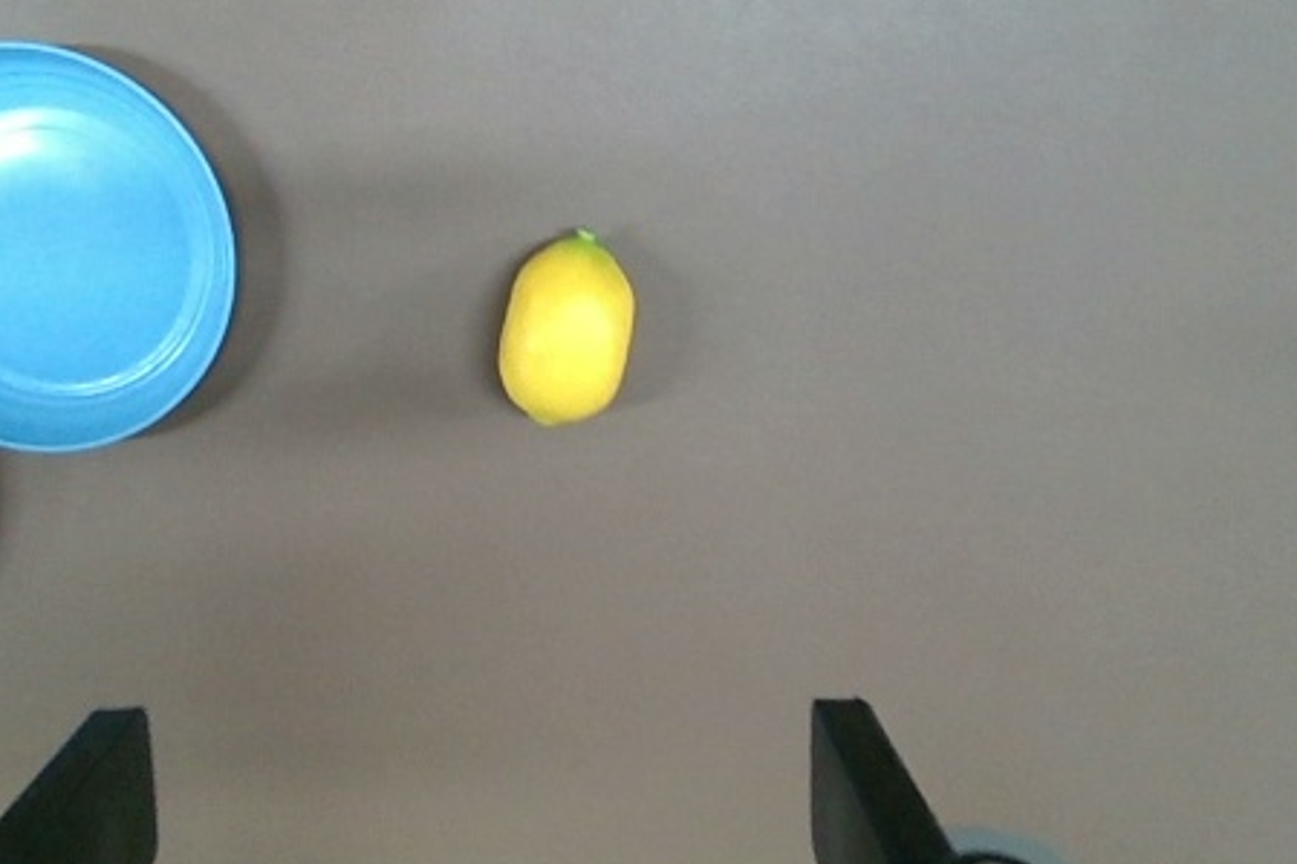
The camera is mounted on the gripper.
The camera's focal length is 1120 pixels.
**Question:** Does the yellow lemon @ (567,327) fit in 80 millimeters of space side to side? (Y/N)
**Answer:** Y

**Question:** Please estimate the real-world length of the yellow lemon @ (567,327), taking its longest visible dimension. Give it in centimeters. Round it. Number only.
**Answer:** 8

